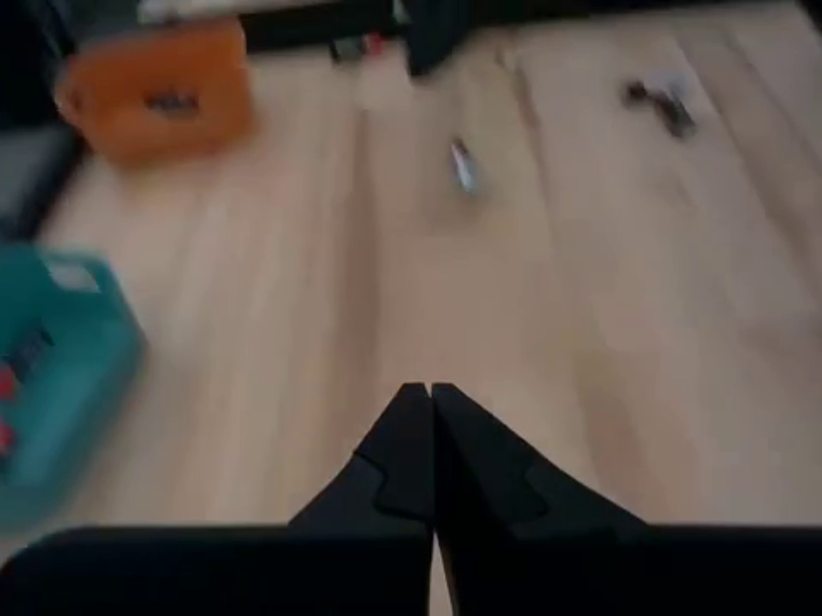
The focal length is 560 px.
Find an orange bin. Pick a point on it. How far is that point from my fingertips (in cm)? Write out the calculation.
Where the fingertips would meet: at (425, 410), depth ≈ 11.0 cm
Orange bin: at (151, 93), depth ≈ 51.2 cm
Forward = object depth − fingertip depth = 51.2 − 11.0 = 40.2 cm
Right of the fingertips ≈ -21.6 cm
Down from the fingertips ≈ -22.4 cm
Total distance = √(forward² + right² + down²) = √(40.2² + (-21.6)² + (-22.4)²) = 50.8 cm
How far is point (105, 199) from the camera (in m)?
0.45
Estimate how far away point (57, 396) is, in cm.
33.2
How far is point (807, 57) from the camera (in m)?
0.43
